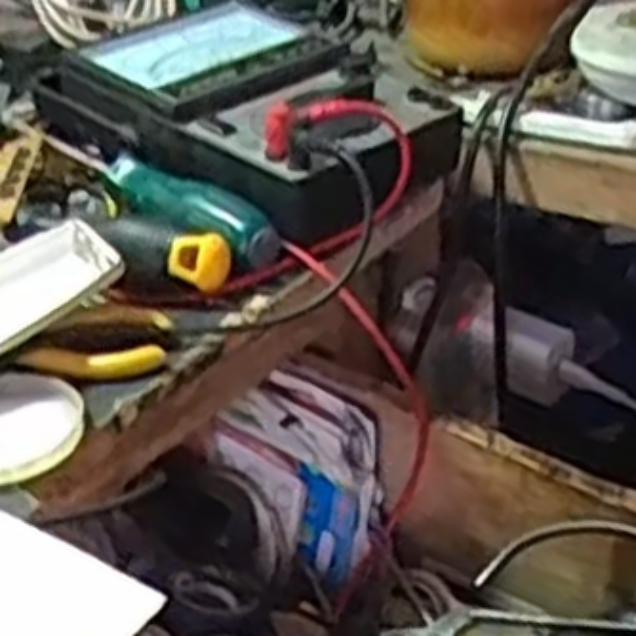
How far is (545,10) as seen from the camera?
2.178ft

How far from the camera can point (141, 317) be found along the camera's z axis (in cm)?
49.0

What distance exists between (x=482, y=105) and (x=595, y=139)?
6.2cm

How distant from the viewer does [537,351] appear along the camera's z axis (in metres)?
0.675

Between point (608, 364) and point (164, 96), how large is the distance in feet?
1.580

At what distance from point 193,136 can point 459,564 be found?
236 millimetres

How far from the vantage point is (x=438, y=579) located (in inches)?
22.89

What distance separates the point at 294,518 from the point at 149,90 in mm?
211

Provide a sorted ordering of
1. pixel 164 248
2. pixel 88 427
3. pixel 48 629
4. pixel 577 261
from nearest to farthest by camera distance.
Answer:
pixel 48 629
pixel 88 427
pixel 164 248
pixel 577 261

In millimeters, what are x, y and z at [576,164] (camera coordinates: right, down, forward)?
(121, -72, 597)

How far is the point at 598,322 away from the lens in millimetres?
899

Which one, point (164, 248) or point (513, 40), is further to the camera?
point (513, 40)

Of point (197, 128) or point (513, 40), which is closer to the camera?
point (197, 128)

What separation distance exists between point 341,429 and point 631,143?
0.189 metres

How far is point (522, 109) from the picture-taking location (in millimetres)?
615

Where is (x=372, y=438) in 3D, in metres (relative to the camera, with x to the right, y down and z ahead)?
(0.025, 0.056, 0.580)

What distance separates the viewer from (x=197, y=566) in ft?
1.884

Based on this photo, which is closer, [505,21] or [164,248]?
[164,248]

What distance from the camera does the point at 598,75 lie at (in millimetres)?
591

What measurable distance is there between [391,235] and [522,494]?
13.2cm

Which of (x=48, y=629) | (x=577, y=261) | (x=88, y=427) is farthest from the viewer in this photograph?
(x=577, y=261)

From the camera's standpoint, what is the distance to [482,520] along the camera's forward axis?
0.572 m

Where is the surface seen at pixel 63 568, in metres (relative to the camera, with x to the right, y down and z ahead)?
(-0.075, 0.074, 0.374)
